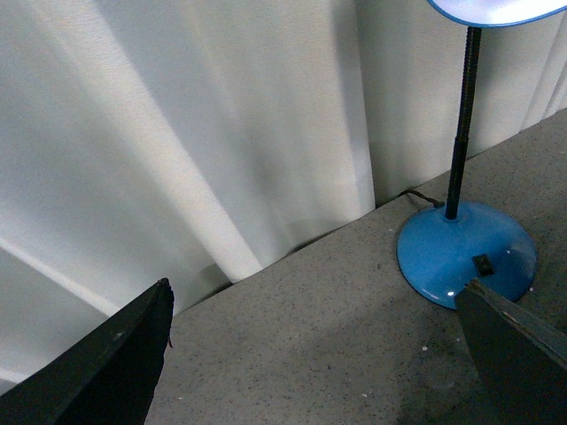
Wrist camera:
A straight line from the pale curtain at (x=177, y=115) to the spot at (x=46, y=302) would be 273 millimetres long.
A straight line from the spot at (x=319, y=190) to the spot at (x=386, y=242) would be 105 millimetres long.
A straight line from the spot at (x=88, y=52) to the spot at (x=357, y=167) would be 277 millimetres long.
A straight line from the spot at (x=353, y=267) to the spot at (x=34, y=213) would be 328 millimetres long.
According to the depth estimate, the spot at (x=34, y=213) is 293 millimetres from the camera.
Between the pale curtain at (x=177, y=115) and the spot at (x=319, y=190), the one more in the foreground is the pale curtain at (x=177, y=115).
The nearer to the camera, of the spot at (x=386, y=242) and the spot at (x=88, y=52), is the spot at (x=88, y=52).
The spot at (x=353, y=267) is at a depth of 426 millimetres.
